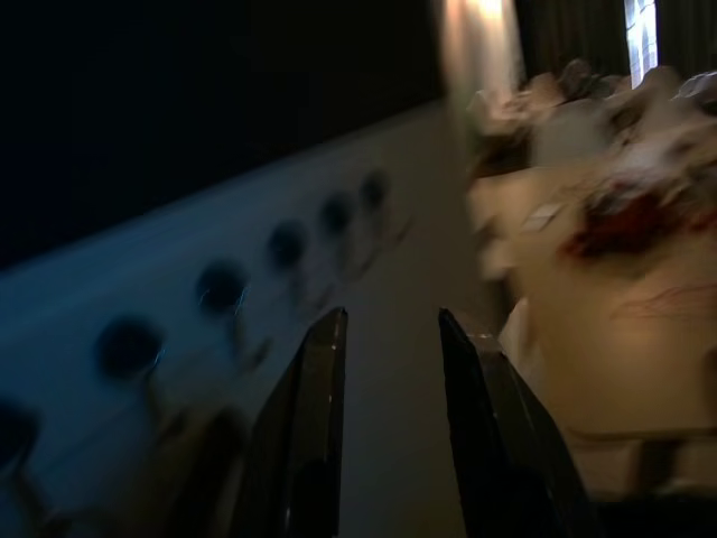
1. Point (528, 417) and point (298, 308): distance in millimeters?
Somewhere around 145 millimetres.
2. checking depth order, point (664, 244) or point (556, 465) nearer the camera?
Point (556, 465) is nearer.
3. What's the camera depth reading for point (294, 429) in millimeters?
73 millimetres, roughly.
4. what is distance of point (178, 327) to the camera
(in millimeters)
That's 157 millimetres.
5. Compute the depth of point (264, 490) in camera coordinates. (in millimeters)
Point (264, 490) sits about 67 millimetres away.
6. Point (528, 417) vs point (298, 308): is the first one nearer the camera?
yes
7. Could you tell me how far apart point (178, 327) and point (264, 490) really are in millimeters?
Looks like 103 millimetres.
